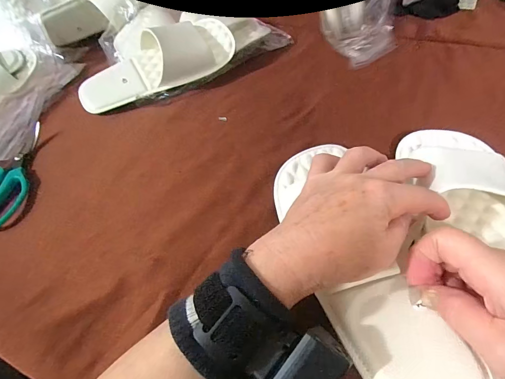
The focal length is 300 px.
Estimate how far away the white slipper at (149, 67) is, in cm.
42.3
